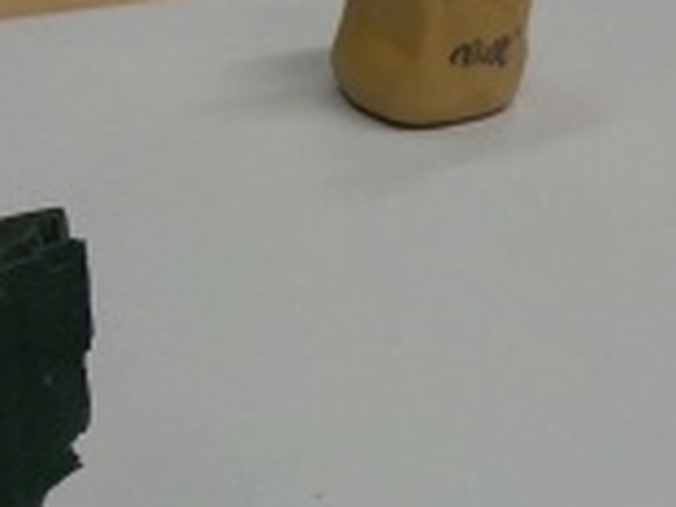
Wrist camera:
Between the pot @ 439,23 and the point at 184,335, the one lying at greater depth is the pot @ 439,23.
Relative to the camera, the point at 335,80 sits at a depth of 16.7 inches.
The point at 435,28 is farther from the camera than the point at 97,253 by 2.7 inches.
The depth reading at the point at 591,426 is 9.5 inches.
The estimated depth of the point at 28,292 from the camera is 3.3 inches.
